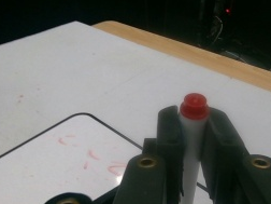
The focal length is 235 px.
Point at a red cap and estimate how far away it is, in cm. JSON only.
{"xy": [194, 106], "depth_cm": 9.0}
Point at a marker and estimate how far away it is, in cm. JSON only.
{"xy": [190, 147], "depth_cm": 9.6}
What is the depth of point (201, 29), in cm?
166.2
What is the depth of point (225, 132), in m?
0.082
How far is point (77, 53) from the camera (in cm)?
41.7
